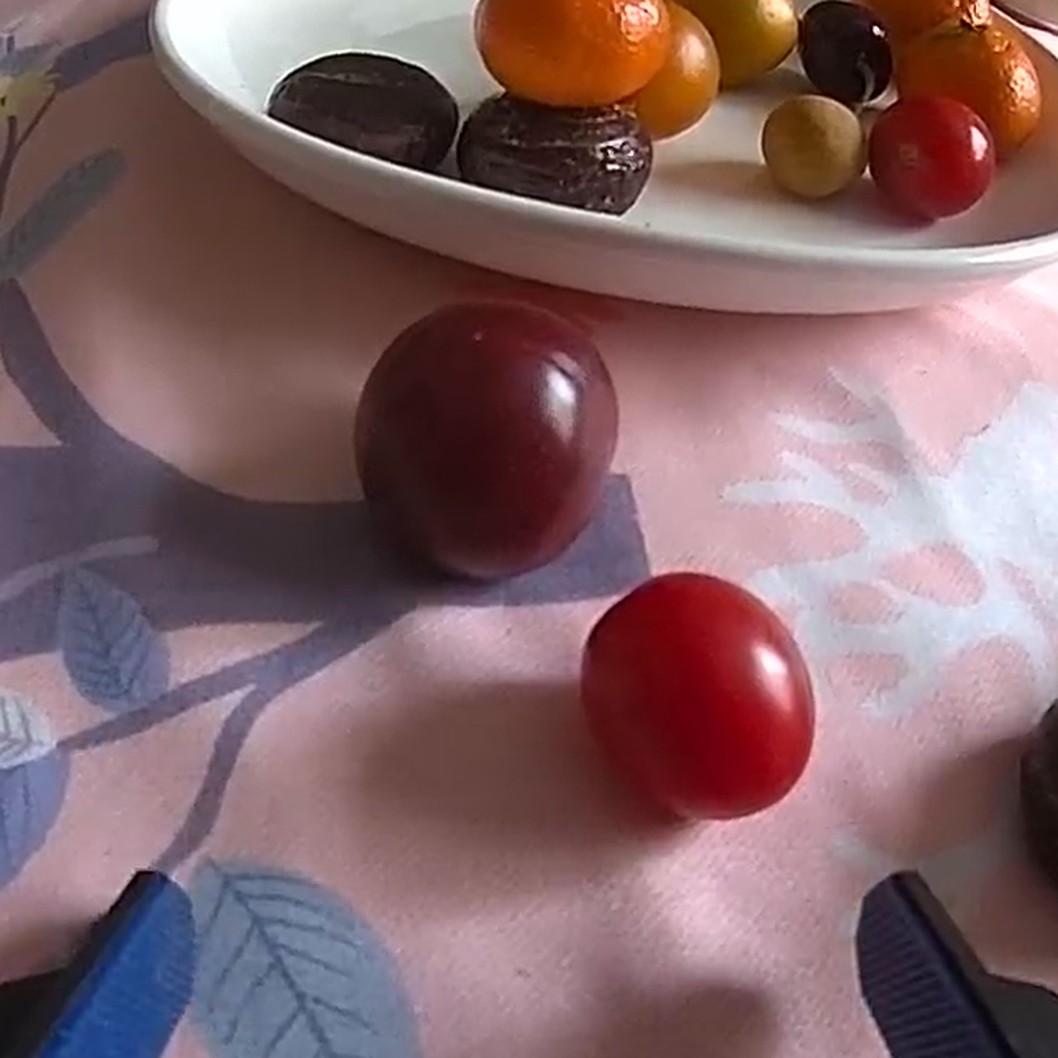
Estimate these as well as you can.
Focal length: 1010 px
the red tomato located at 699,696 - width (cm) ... 3
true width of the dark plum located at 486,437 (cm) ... 4
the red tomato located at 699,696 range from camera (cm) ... 12
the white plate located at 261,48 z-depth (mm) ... 232
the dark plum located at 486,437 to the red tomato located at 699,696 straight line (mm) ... 45
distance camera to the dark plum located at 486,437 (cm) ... 13
